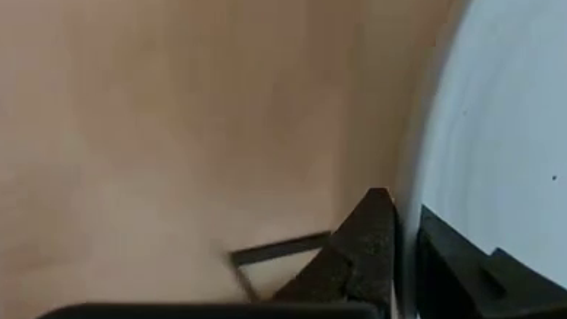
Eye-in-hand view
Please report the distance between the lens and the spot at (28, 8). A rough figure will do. 24 cm
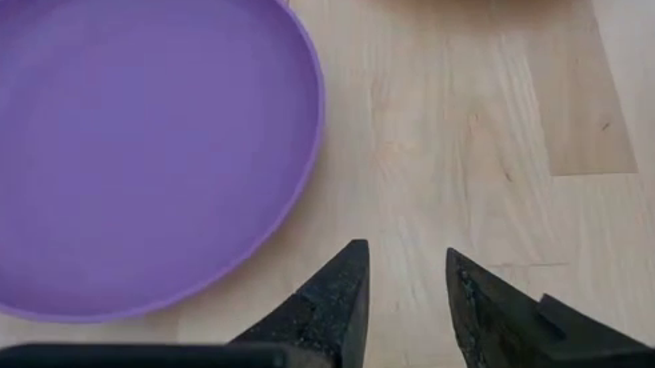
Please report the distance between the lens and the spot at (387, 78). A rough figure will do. 24 cm
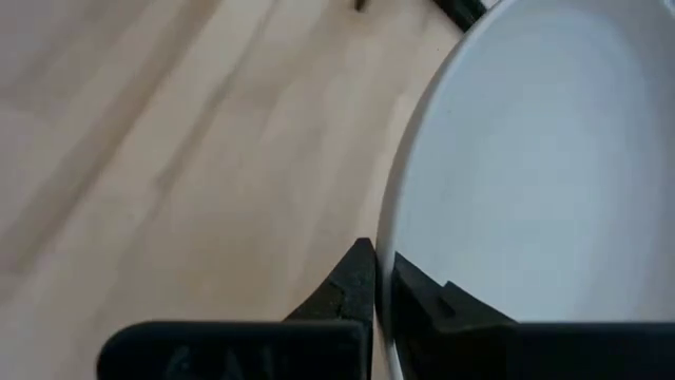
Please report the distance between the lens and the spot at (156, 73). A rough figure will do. 29 cm
